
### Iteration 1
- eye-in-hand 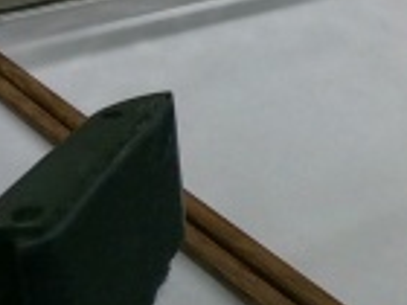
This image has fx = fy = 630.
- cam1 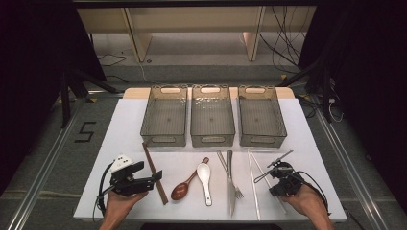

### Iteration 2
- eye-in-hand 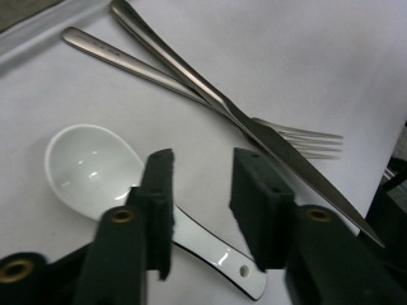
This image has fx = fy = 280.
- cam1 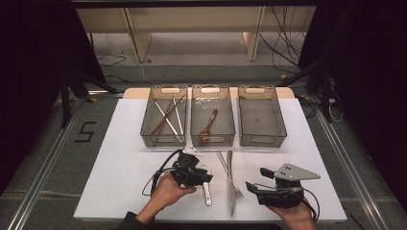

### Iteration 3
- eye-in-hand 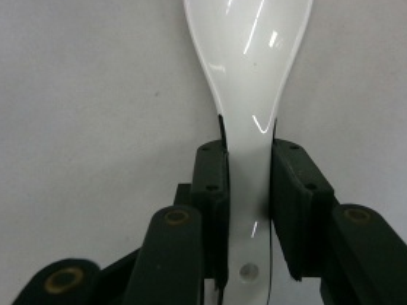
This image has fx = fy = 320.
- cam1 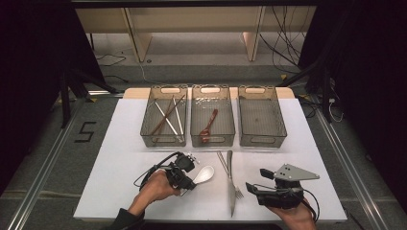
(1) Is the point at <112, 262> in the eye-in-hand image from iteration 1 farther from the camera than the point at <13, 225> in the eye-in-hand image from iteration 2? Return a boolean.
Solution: false
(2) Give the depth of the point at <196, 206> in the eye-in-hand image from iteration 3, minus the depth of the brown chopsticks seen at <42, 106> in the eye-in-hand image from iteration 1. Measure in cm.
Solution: -12.3
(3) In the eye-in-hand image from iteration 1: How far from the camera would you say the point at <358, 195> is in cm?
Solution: 18.2
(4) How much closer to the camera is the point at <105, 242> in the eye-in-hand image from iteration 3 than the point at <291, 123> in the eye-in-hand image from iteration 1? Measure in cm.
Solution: 8.7
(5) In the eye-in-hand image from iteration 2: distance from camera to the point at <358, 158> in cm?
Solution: 22.6
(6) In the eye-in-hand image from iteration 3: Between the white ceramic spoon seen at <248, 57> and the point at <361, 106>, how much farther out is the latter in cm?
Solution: 3.0
